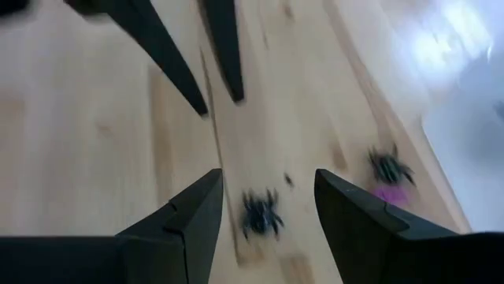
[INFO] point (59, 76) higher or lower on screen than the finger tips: higher
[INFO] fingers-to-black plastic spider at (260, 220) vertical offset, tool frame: 4.9 centimeters down
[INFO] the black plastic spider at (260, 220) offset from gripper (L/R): 0.3 centimeters left
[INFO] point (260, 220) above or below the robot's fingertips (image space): below
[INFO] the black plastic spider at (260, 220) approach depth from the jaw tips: 3.9 centimeters
